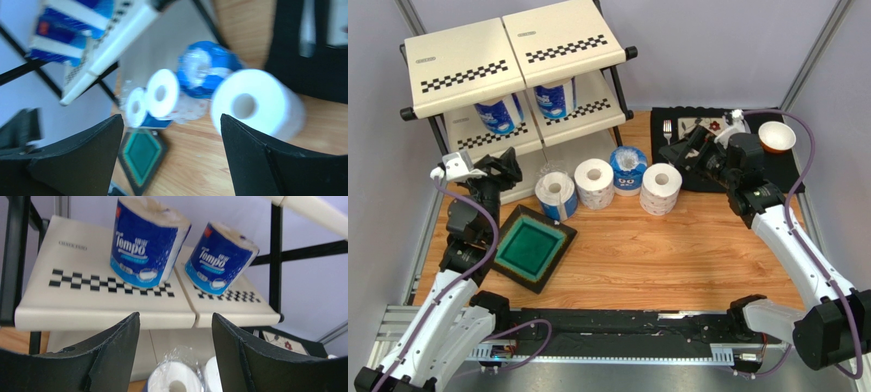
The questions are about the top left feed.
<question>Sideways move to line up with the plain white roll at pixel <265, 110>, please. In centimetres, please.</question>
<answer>right by 12.4</answer>
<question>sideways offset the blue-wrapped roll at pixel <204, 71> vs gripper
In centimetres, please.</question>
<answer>right by 5.6</answer>
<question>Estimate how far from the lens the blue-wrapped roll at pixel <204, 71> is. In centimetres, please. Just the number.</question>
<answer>30.3</answer>
